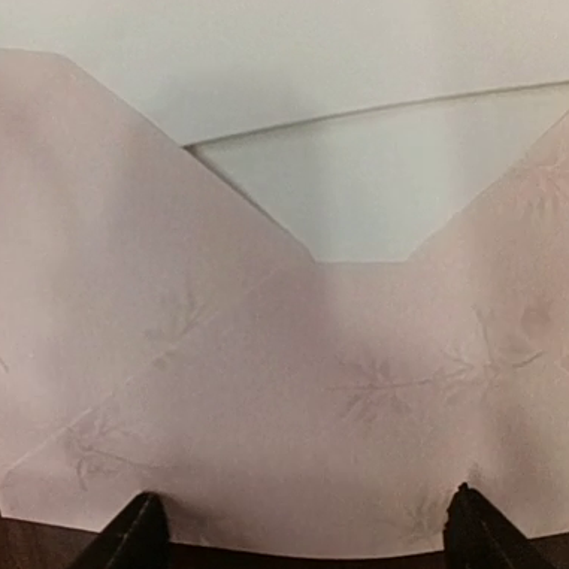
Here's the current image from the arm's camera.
Q: Is the envelope @ (402, 283) beyond where the jaws end up after a 0.01 m advance along their pointing direction?
A: Yes.
Q: The paper @ (150, 339) is the target. How far do I shift sideways and vertically to align in metres? Roughly is fine.
A: Roughly 0.03 m left and 0.03 m up.
Q: Need to align with the envelope @ (402, 283): what's my horizontal and vertical correction in metres? Roughly is fine.
A: About 0.02 m right and 0.04 m up.
